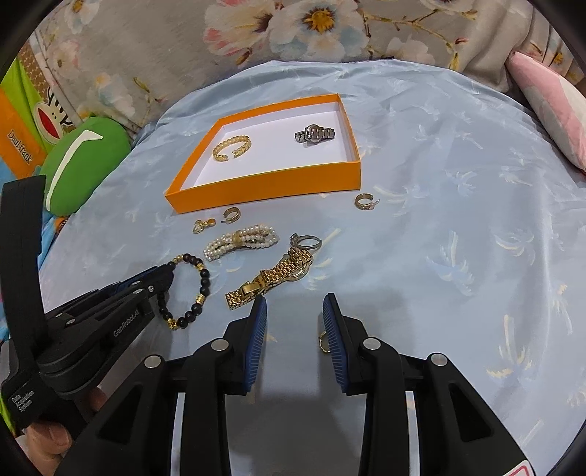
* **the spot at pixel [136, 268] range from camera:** 20 cm
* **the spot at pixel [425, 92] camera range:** 28 cm
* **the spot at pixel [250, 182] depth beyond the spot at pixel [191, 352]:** 6 cm
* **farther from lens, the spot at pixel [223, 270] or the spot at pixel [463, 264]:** The spot at pixel [223, 270]
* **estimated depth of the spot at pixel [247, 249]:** 19 cm
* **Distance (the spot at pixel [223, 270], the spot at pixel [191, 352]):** 7 cm
